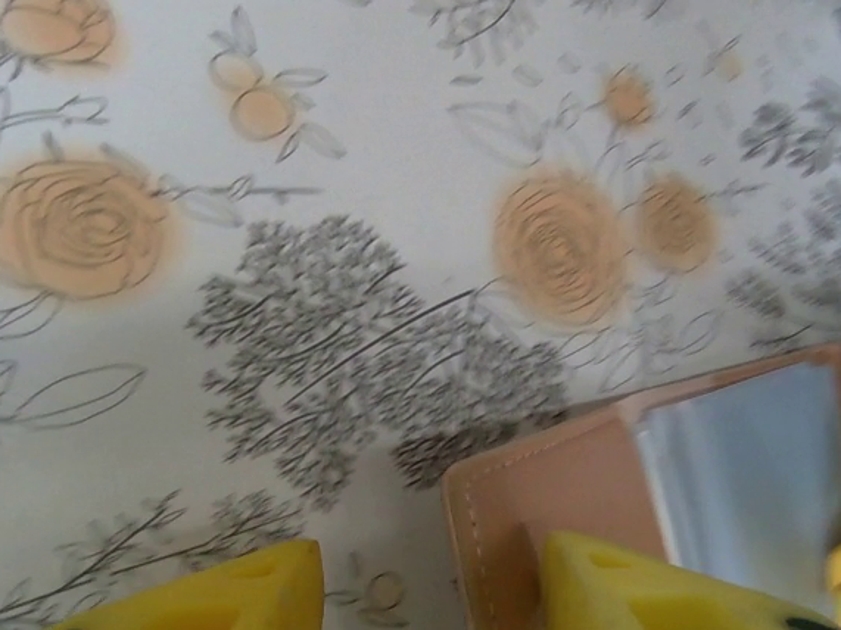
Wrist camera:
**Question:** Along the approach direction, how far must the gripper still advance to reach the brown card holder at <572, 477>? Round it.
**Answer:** About 3 cm.

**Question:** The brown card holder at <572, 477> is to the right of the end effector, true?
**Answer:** Yes.

